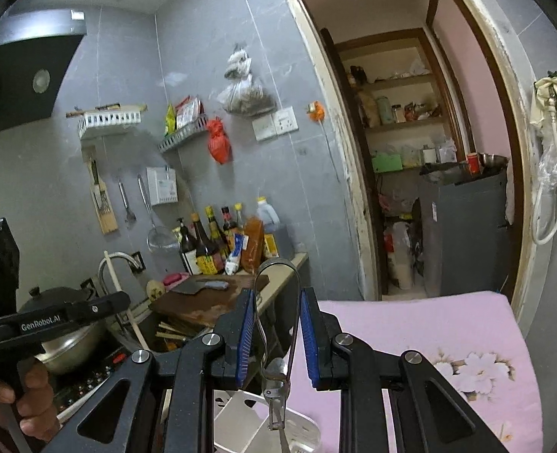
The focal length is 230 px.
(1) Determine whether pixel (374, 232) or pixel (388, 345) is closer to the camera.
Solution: Pixel (388, 345)
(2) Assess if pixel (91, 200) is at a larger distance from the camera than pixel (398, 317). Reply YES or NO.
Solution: YES
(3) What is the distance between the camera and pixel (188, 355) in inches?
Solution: 2.7 inches
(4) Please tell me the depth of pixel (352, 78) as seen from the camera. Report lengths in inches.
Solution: 65.4 inches
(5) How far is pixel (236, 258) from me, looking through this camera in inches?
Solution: 34.5 inches
